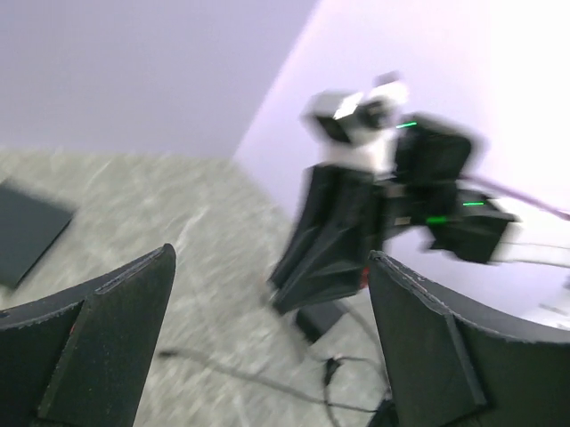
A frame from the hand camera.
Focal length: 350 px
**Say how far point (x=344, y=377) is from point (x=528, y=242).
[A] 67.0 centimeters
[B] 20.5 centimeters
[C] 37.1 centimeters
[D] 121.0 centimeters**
C

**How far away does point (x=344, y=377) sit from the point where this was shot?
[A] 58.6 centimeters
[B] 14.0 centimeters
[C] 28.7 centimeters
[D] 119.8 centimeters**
A

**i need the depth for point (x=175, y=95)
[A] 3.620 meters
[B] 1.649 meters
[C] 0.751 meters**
C

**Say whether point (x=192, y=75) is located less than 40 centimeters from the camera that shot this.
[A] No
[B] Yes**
A

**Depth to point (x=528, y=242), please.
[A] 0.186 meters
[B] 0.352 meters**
B

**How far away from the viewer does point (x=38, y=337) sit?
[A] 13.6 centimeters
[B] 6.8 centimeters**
B

